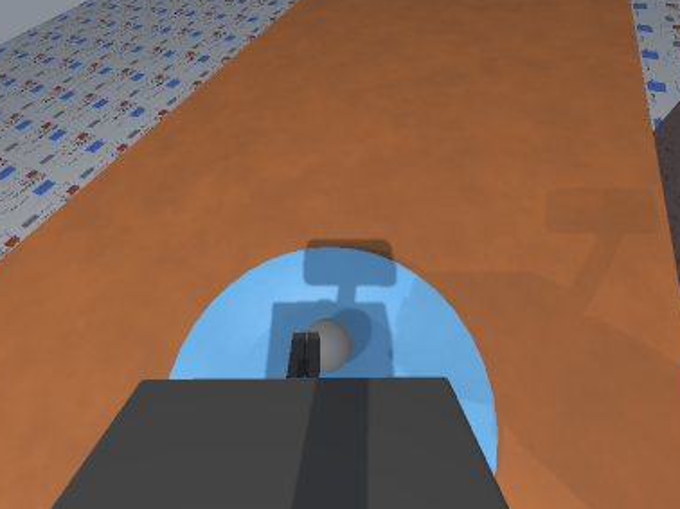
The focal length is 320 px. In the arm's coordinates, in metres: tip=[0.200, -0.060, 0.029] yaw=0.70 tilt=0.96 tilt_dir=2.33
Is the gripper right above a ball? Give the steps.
Ball: at (331, 344)
Going straight down, the gripper lands at: (330, 391)
Error right in the picture ~ 0.005 m
Error up in the picture ~ 0.025 m
Picture right, in the arm's axes = (cos(yaw), sin(yaw)) = (cos(0.70), sin(0.70)) = (0.765, 0.644)
Picture up, in the arm's axes = (-sin(yaw), cos(yaw)) = (-0.644, 0.765)
Move = error right * picture right + error up * picture up = 0.005 * (0.765, 0.644) + 0.025 * (-0.644, 0.765) = (-0.012, 0.022) m
Target = tip + move = (0.200, -0.060) + (-0.012, 0.022) = (0.188, -0.038) m
Length of the move = sqrt((-0.012)**2 + 0.022**2) = 0.025 m
Lined up (within 0.02 m)? 0.025 >= 0.02, so no
